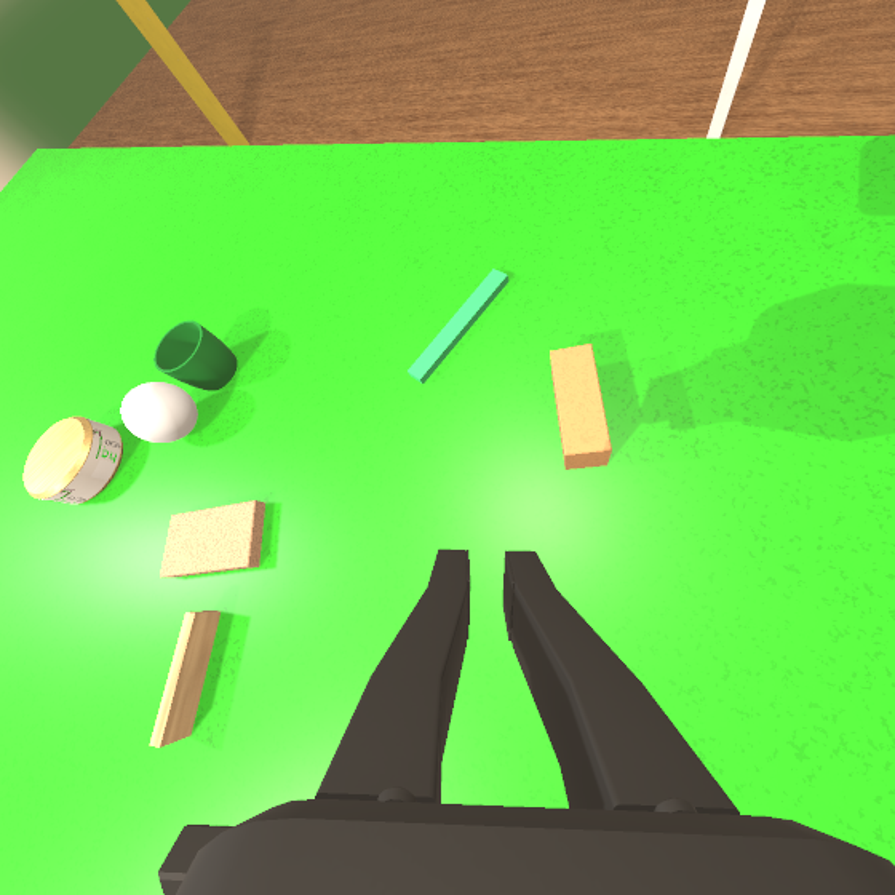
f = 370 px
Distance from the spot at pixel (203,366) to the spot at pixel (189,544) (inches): 6.2 in
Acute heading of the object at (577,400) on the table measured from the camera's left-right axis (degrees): 89 degrees
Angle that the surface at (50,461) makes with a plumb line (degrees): 90 degrees
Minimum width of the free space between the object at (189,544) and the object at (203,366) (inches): 4.8 in
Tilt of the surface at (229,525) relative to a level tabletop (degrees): 0 degrees
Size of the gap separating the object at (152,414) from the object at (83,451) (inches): 2.1 in
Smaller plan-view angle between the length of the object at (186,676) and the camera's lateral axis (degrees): 86 degrees
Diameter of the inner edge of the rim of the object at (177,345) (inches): 2.0 in
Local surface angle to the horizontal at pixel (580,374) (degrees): 0 degrees
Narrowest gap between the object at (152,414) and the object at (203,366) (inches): 0.2 in
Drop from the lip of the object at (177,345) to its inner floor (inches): 1.7 in
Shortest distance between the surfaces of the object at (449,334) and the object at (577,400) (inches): 3.2 in
